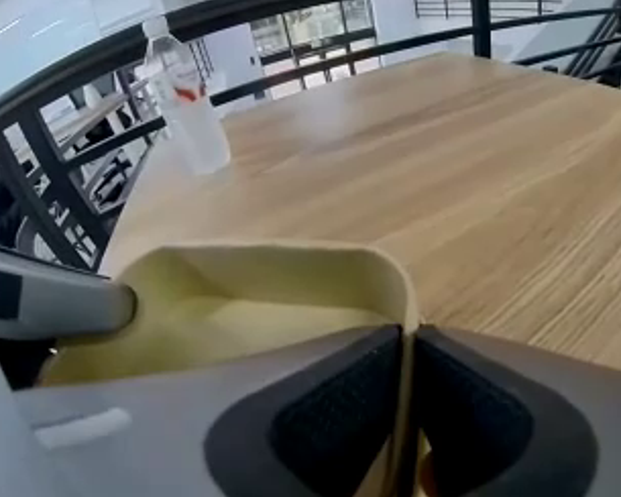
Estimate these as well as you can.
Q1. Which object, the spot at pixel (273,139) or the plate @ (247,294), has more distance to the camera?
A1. spot at pixel (273,139)

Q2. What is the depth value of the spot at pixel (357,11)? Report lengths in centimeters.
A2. 570.6

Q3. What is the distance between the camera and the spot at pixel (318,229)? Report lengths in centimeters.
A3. 29.2

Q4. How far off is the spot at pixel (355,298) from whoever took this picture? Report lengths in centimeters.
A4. 15.0

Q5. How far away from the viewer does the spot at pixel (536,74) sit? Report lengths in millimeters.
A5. 404

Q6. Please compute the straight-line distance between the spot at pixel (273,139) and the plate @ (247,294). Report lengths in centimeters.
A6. 37.6

